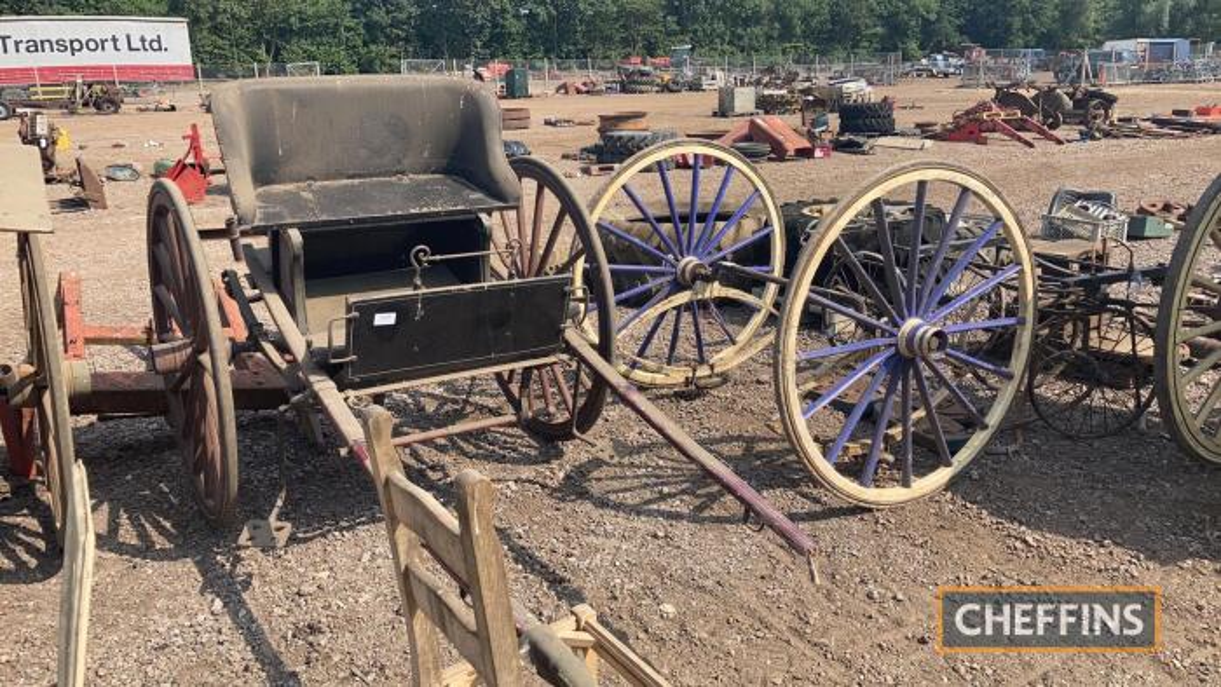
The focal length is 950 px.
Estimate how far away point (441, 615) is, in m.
2.23
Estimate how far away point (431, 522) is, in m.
2.17
